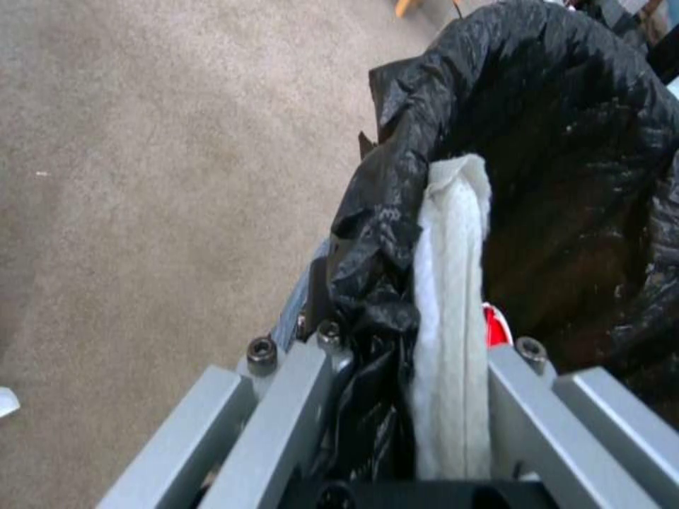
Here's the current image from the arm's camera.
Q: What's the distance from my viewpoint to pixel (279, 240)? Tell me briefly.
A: I'd say 59.1 cm.
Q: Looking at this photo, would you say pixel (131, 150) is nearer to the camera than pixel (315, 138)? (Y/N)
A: Y
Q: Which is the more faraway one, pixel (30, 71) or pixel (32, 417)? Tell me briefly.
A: Pixel (30, 71) is deeper.
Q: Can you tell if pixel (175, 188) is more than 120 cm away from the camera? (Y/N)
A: N
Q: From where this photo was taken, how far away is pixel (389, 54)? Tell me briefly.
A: Around 102.0 cm.
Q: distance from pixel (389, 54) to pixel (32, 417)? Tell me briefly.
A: Approximately 98.7 cm.
